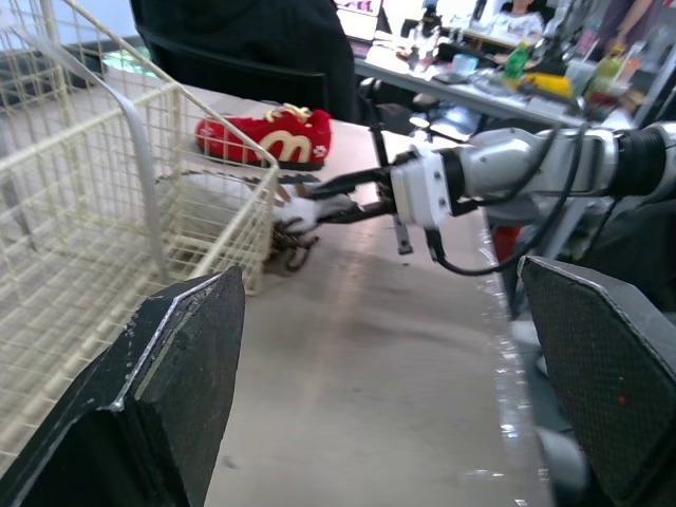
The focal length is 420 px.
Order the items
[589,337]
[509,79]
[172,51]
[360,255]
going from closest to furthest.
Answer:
1. [589,337]
2. [360,255]
3. [172,51]
4. [509,79]

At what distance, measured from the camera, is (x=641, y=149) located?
0.32 m

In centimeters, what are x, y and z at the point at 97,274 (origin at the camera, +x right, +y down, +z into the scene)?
(-17.6, 1.5, 29.9)

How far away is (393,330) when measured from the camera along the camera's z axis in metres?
0.32

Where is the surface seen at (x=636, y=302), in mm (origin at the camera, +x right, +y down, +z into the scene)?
(50, 8, 70)

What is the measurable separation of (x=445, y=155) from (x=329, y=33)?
1.709 feet

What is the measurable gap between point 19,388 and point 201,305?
0.21m

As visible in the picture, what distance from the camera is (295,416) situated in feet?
0.79

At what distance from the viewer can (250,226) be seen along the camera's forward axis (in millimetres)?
295

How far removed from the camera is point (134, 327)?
6.6 cm

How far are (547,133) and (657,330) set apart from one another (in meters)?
0.31

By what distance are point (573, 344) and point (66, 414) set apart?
84mm

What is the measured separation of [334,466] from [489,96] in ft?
3.63

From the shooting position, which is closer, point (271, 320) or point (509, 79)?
point (271, 320)

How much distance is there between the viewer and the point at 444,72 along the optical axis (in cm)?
120.8

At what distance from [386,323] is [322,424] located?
0.337 feet

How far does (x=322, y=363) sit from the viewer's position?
277 millimetres

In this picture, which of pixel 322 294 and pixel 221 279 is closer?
pixel 221 279

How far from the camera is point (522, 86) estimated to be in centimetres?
121.8

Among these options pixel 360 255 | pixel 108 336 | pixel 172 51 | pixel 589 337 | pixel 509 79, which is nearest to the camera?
pixel 589 337

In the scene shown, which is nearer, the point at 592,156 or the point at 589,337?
the point at 589,337

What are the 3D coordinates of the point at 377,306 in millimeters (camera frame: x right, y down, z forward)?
(29, 42, 335)

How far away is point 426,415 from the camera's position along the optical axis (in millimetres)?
257
